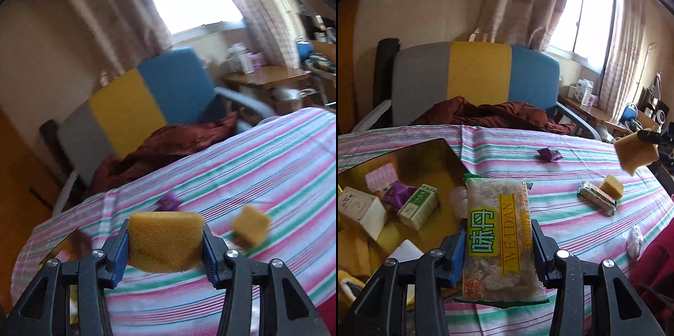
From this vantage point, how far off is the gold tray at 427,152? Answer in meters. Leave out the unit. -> 0.311
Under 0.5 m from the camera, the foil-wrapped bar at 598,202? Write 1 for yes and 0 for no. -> 1
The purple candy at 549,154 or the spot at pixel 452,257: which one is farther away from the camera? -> purple candy at 549,154
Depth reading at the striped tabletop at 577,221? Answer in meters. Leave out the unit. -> 0.272
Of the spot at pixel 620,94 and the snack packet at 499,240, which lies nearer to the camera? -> snack packet at 499,240
